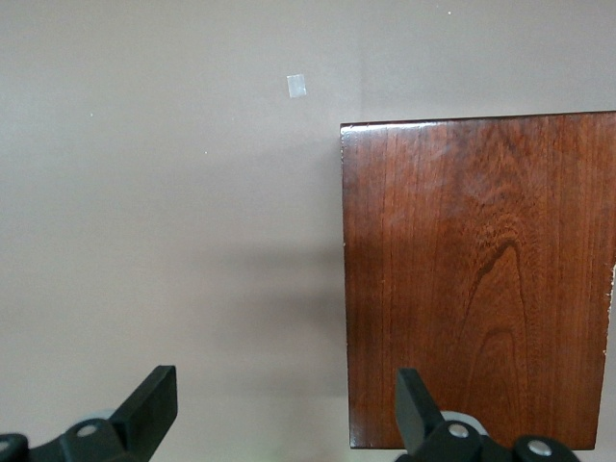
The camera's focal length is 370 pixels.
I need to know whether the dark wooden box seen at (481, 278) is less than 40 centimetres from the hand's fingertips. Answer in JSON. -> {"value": true}
